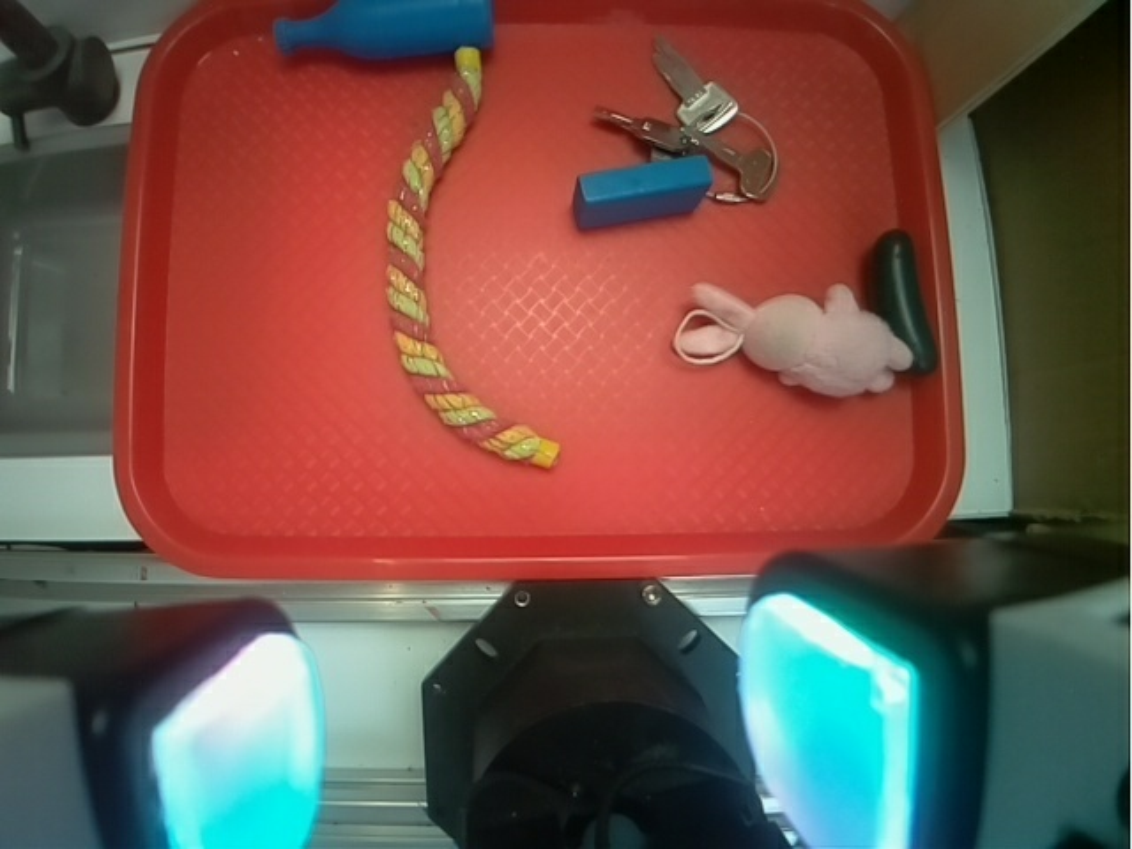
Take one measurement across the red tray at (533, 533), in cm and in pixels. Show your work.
Actual size ≈ 40.9 cm
Edges: (122, 290), (950, 290)
Apparent size = 950 − 122 = 828 px
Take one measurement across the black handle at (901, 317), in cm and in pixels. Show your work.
Actual size ≈ 6.8 cm
Edges: (884, 236), (914, 372)
Apparent size = √((914 − 884)² + (372 − 236)²) = 139 px
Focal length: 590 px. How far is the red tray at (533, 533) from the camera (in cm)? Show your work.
Distance = focal length × actual size / apparent size = 590 × 40.9 / 828 = 29.1 cm
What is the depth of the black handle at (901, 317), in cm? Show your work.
Distance = focal length × actual size / apparent size = 590 × 6.8 / 139 = 28.9 cm
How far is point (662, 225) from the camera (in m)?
0.291
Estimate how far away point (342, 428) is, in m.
0.283
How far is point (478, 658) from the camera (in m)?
0.260
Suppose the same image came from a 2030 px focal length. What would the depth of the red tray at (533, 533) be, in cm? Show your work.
Distance = focal length × actual size / apparent size = 2030 × 40.9 / 828 = 100.3 cm
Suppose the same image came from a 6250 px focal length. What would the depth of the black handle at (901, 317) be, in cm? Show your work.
Distance = focal length × actual size / apparent size = 6250 × 6.8 / 139 = 305.8 cm
